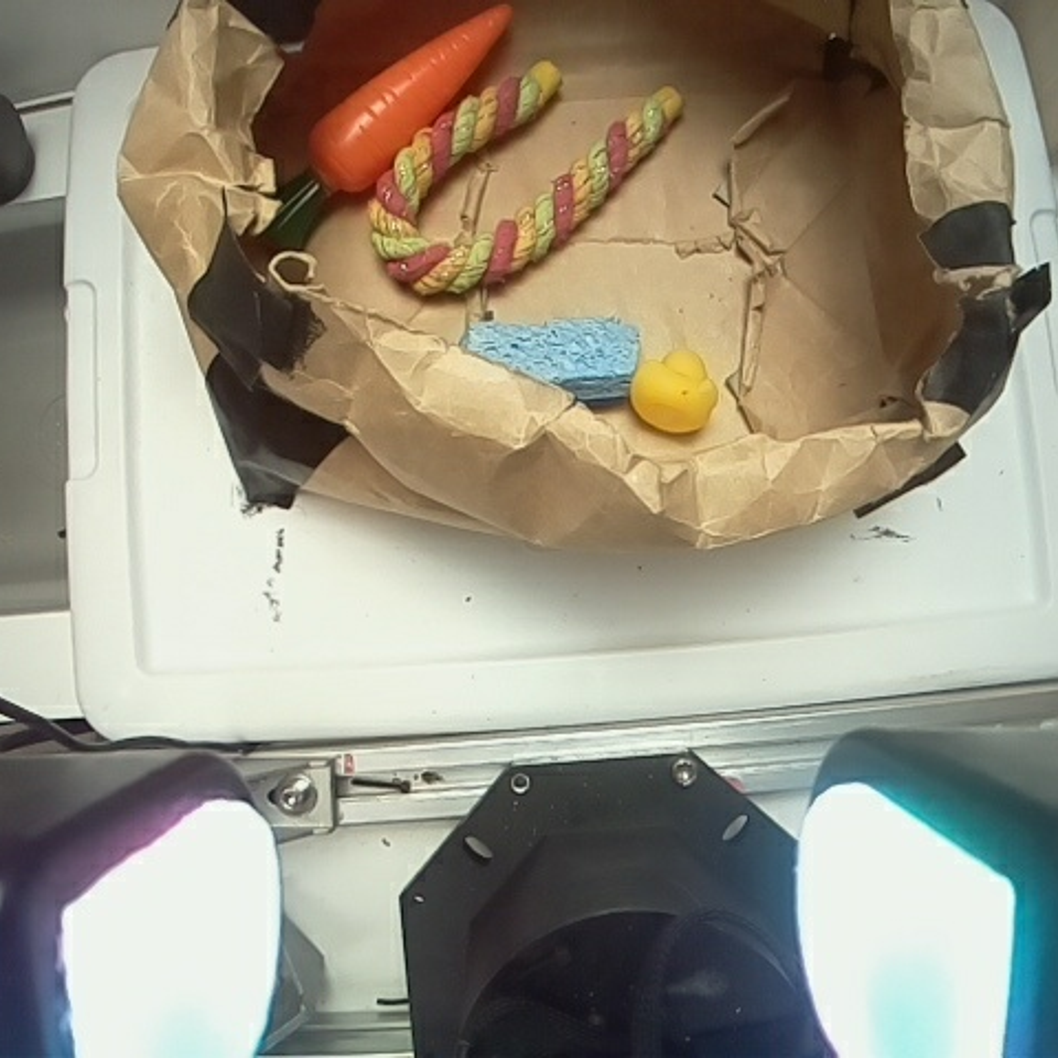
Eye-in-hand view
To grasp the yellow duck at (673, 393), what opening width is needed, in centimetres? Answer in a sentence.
The real-world width of the yellow duck at (673, 393) is close to 3.3 centimetres.
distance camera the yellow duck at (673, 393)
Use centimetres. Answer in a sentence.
In this image, the depth of the yellow duck at (673, 393) is roughly 26.8 centimetres.
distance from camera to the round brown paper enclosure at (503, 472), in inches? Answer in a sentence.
Looking through the camera, the round brown paper enclosure at (503, 472) is about 7.4 inches away.
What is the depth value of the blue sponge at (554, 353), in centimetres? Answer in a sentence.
From where the picture was taken, the blue sponge at (554, 353) is about 26.7 centimetres away.
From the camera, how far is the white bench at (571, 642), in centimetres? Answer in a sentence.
The white bench at (571, 642) appears at a camera distance of 27.9 centimetres.
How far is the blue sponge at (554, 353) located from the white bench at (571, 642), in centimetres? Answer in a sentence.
The real-world distance between the blue sponge at (554, 353) and the white bench at (571, 642) is approximately 10.9 centimetres.
